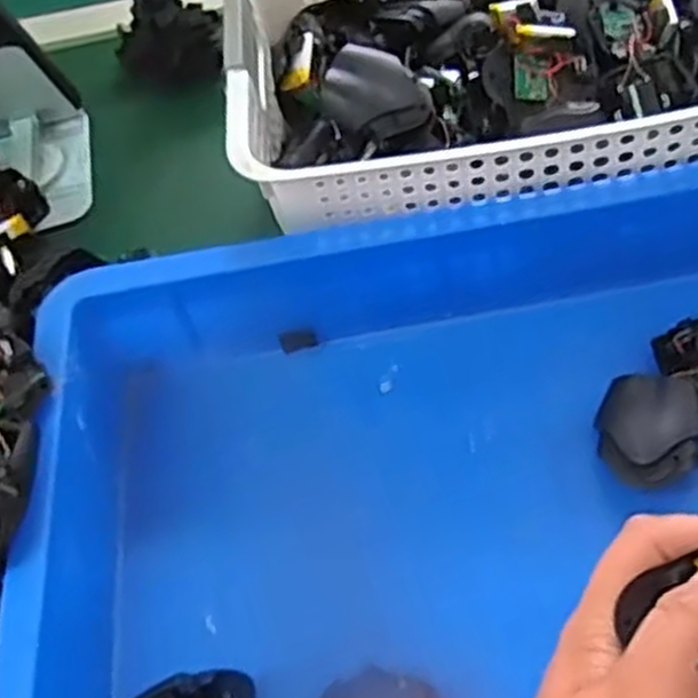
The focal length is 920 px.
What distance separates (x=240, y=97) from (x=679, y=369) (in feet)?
0.912

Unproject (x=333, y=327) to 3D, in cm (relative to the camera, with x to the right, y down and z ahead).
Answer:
(-0.8, -1.3, 51.4)

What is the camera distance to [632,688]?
9.74 inches

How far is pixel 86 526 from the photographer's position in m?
0.454

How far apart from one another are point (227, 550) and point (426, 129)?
0.247 metres

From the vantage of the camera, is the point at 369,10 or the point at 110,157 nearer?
the point at 369,10

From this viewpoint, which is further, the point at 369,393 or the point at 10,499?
the point at 369,393

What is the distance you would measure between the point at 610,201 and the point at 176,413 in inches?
10.12

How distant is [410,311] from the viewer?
20.06 inches

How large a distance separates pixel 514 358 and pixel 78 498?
230mm

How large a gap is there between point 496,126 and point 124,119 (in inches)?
12.45

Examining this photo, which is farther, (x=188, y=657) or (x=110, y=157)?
(x=110, y=157)

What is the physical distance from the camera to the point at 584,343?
49.1 centimetres

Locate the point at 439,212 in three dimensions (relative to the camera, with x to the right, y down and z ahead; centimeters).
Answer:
(4.8, -7.3, 47.8)

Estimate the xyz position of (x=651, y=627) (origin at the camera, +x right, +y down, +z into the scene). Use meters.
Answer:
(0.083, 0.075, 0.255)

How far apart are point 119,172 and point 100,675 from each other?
0.364m

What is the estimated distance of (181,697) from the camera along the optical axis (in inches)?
15.40

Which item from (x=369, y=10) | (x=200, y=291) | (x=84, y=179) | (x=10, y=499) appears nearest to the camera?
(x=10, y=499)

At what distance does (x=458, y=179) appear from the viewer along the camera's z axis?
46.5 cm

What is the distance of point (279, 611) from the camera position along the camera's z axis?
0.459 metres

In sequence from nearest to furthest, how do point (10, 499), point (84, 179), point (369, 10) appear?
point (10, 499) < point (369, 10) < point (84, 179)

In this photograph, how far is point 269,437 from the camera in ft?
1.657

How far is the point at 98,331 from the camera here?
48.4cm
